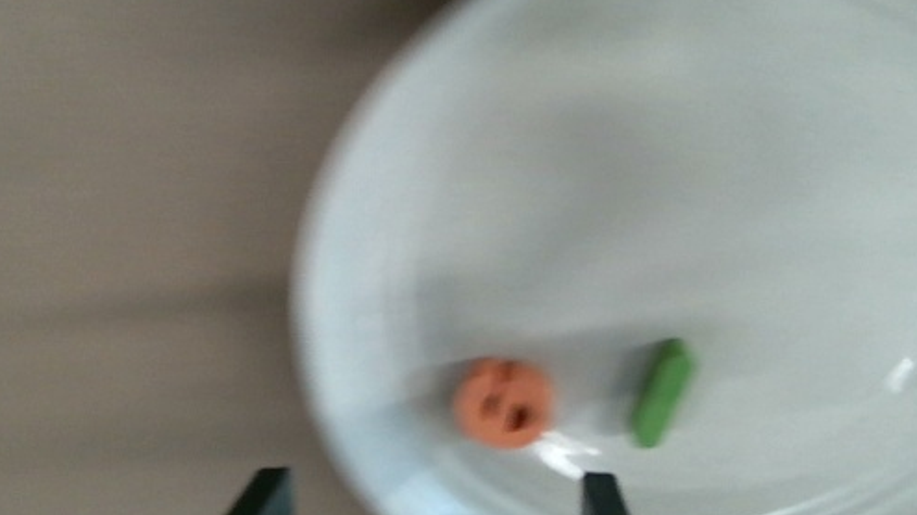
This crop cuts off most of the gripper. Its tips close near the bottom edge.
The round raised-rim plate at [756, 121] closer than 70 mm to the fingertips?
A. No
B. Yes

A

